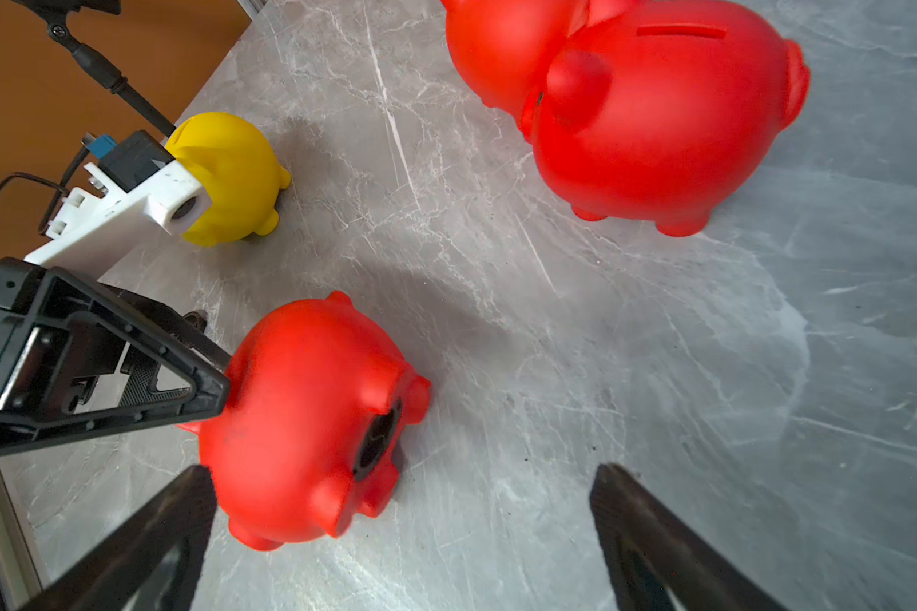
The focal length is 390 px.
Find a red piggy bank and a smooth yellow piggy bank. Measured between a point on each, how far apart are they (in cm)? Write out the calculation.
Red piggy bank: pixel (675, 87), depth: about 16.5 cm
Smooth yellow piggy bank: pixel (217, 145), depth: about 32.5 cm
Difference in the image plane: about 27.3 cm
Depth difference = 32.5 - 16.5 = 16.0 cm
Straight-line distance = sqrt(difference in the image plane^2 + depth difference^2) = sqrt(27.3^2 + 16.0^2) = 31.6 cm
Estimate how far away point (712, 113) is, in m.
0.162
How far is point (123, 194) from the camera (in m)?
0.204
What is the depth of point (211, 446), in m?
0.178
